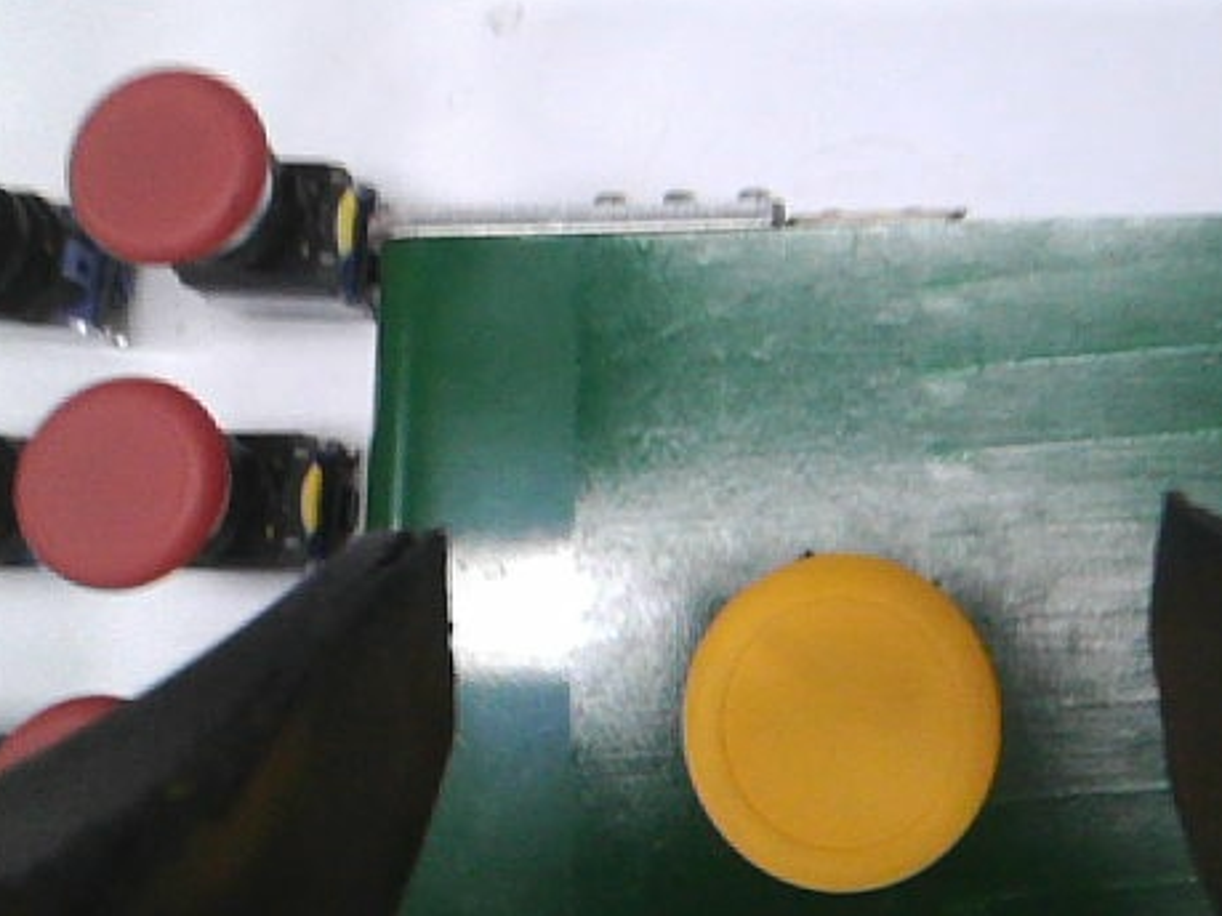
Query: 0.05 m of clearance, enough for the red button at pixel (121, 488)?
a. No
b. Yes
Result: b
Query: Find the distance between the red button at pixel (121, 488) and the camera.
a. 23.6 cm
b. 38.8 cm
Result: a
